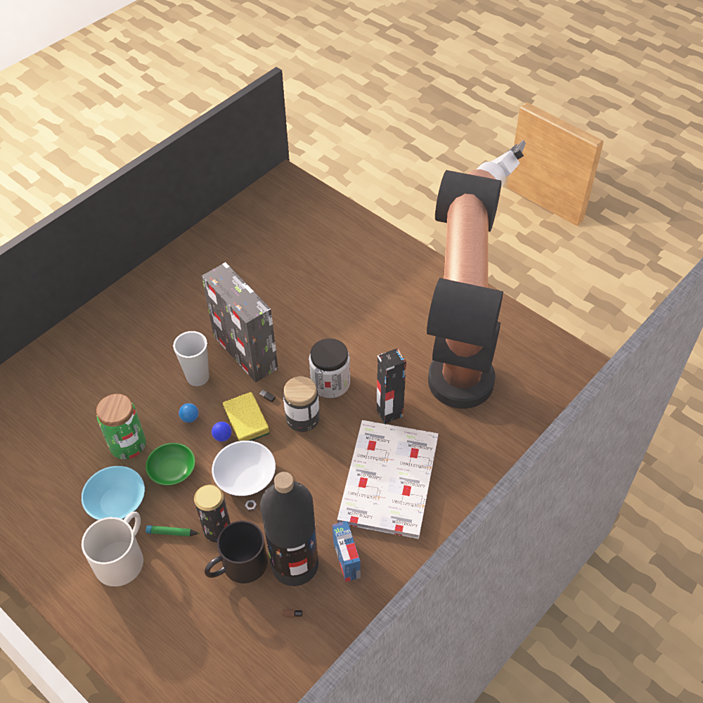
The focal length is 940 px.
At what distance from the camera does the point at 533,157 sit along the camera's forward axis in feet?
10.248

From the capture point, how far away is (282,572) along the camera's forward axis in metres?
1.680

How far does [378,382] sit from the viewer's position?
6.107 feet

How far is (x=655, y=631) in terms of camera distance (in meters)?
2.325

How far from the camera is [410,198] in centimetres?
327.8

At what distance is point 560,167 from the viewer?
306.8 cm

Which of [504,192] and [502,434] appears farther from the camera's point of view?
[504,192]

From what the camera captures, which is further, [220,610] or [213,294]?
[213,294]

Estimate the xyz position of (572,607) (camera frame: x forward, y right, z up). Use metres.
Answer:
(2.364, 0.558, -0.646)

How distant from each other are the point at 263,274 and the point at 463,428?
0.611 meters

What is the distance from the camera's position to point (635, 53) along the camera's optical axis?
3.781 meters

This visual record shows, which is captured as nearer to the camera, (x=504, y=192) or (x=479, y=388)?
(x=479, y=388)

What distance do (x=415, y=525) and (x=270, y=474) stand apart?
0.300 metres

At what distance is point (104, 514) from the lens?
1.804 m

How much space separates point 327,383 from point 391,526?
1.084 feet

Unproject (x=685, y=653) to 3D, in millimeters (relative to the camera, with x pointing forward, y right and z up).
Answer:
(2291, 817, -738)

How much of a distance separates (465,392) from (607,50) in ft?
7.903

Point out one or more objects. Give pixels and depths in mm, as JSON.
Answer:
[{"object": "book", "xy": [389, 479], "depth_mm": 1831}, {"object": "mug", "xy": [240, 549], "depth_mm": 1758}]
